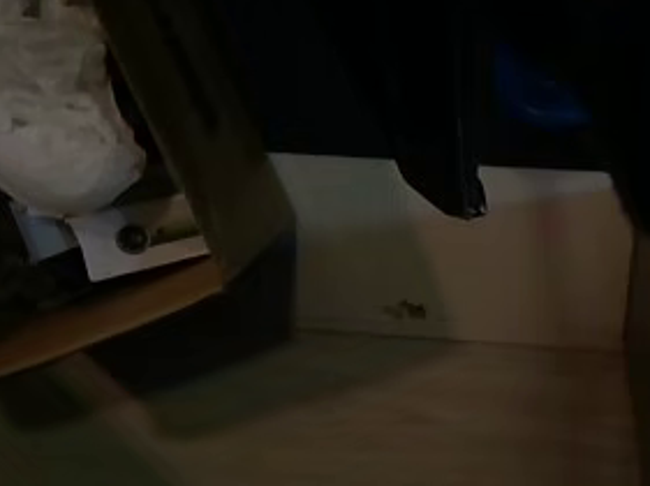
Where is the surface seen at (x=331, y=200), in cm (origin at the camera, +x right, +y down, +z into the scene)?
(0.7, -3.4, 74.7)

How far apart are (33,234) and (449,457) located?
387 mm

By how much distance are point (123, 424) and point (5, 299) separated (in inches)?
6.23

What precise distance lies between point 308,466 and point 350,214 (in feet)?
0.792

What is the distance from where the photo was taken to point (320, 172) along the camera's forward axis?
2.436 feet

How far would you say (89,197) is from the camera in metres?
0.635

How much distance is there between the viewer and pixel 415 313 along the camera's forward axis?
0.772 m

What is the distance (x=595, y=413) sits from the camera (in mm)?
764

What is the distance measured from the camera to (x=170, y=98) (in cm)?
61.3

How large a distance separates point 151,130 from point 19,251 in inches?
8.71

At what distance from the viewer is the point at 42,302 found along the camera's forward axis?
0.761m

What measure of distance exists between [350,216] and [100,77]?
0.724ft

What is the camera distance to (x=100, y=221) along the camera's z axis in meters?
0.690

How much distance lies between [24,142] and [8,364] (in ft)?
0.508

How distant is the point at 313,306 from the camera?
781 mm

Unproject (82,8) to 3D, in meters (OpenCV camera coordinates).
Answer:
(-0.151, -0.147, 0.623)

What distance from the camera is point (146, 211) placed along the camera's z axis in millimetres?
695

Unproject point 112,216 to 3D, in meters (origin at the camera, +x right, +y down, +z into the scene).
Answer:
(-0.150, -0.018, 0.689)
